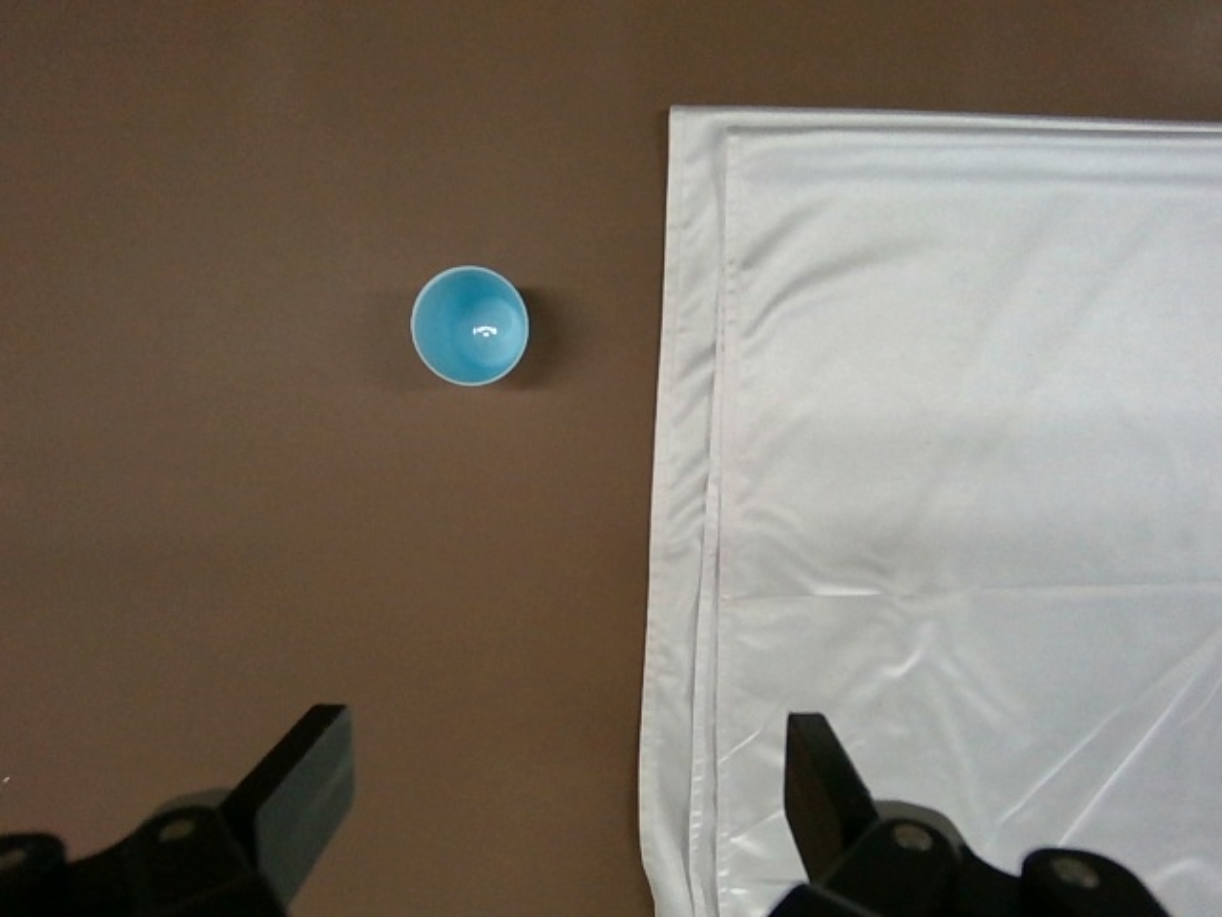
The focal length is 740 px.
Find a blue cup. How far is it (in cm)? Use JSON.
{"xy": [470, 323], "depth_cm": 55.3}
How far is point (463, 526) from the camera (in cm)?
57.9
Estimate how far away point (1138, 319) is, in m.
0.566
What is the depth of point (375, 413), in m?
0.568
